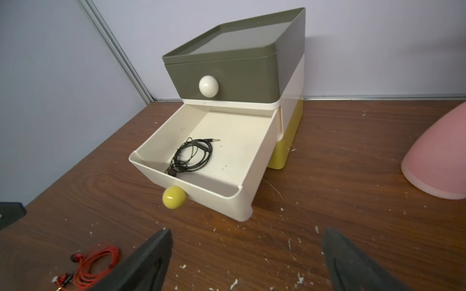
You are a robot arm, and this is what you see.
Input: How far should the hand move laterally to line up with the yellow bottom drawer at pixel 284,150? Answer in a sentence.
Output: The side offset from the fingertips to the yellow bottom drawer at pixel 284,150 works out to 8.3 cm to the right.
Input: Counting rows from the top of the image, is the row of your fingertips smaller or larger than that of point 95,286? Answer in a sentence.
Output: The row number is smaller for the fingertips.
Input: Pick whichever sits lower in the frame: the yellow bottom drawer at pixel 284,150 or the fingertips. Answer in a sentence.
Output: The fingertips are lower in the frame.
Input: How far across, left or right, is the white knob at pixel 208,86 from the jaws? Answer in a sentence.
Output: The side-to-side move that centers the gripper on the white knob at pixel 208,86 is 4.9 cm to the left.
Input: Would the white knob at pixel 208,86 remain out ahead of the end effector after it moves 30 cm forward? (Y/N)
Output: N
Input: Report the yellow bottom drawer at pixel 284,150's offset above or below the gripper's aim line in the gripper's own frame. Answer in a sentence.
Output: The up/down move of the end effector in its own frame that lines it up with the yellow bottom drawer at pixel 284,150 is 6.1 cm down.
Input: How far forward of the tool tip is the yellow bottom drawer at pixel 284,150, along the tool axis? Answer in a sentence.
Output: Depth-wise, along the approach, the yellow bottom drawer at pixel 284,150 lies in front of the fingers by 21.9 cm.
